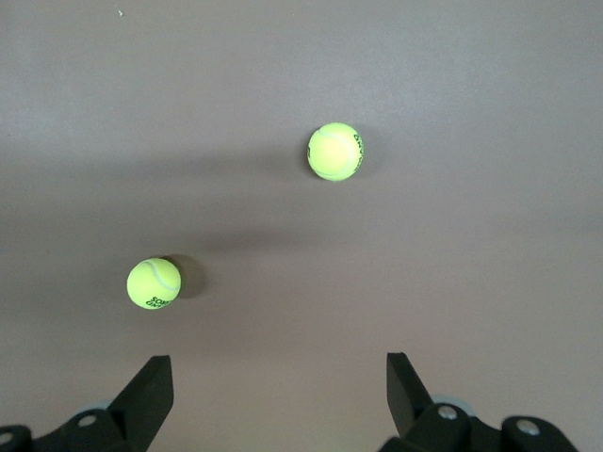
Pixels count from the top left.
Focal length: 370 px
What's the left-right and up-down distance between where the gripper is pointing and the yellow-green tennis ball at <335, 148>? Round it. Don't use digits. five centimetres to the right, then twelve centimetres up
Along the direction of approach, how far does the yellow-green tennis ball at <335, 148> lie ahead of the tips? Round it. Don't use digits. twenty-six centimetres
